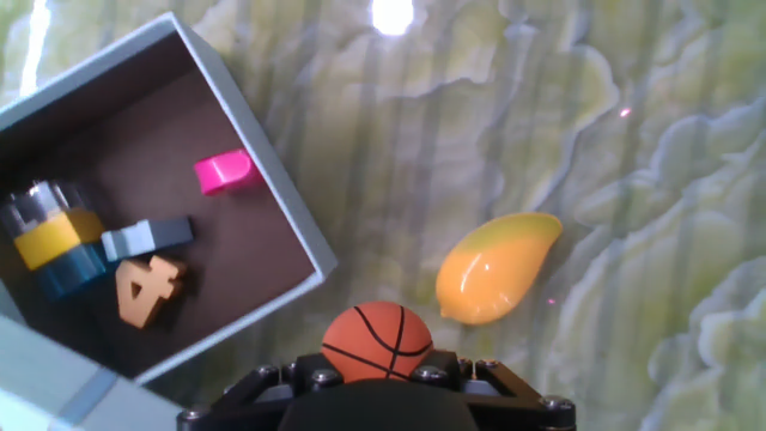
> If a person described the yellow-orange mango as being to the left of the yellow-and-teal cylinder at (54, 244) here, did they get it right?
no
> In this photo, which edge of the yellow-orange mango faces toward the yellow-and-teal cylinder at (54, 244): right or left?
left
